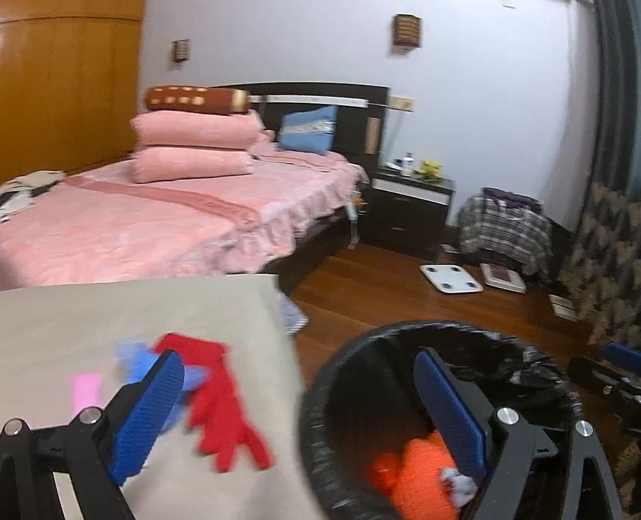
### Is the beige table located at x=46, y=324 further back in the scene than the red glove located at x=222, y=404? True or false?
True.

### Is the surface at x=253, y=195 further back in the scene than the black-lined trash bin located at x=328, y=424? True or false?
True.

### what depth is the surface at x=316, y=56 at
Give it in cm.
197.0 centimeters.

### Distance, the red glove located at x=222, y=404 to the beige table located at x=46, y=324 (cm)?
33.2 centimeters.

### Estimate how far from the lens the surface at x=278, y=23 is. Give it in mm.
1959 millimeters.

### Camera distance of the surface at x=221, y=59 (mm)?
2268 millimeters.

